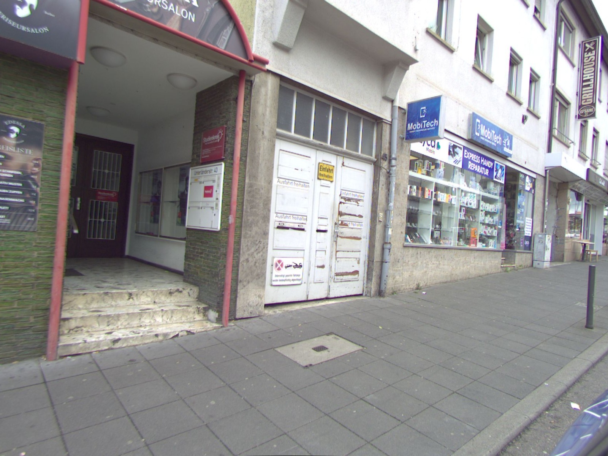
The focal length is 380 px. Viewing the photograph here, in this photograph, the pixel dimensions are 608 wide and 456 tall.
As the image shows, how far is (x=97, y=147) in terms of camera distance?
7.46 meters

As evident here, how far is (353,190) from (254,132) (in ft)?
7.39

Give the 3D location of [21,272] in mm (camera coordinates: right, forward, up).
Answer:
(-2492, 3249, -379)

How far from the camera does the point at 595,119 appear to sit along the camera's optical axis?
16.7 m

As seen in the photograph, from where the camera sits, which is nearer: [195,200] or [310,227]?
[195,200]

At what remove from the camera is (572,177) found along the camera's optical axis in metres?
14.5

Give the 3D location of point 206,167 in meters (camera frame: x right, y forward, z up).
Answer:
(-1.31, 5.00, 0.78)

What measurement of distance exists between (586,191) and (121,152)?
58.7 ft

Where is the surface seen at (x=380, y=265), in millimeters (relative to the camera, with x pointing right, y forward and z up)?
(1356, 6757, -635)

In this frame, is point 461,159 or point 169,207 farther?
point 461,159

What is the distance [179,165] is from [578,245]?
52.8 feet

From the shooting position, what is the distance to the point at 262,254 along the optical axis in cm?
499

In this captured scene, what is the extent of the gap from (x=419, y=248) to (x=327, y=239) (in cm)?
249

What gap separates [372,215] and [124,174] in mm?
5192

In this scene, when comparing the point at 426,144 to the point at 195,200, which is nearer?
the point at 195,200

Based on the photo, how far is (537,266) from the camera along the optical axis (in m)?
11.9

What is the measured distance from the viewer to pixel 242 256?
478 centimetres

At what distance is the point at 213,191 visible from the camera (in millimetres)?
4825

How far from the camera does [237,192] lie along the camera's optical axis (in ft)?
15.3

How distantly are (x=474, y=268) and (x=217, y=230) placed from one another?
7.03 meters

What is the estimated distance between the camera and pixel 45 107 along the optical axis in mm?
3316

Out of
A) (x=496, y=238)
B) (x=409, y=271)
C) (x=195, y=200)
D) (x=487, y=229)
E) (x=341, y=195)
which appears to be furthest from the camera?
(x=496, y=238)

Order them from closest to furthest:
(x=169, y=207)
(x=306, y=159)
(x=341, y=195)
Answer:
(x=306, y=159) < (x=341, y=195) < (x=169, y=207)
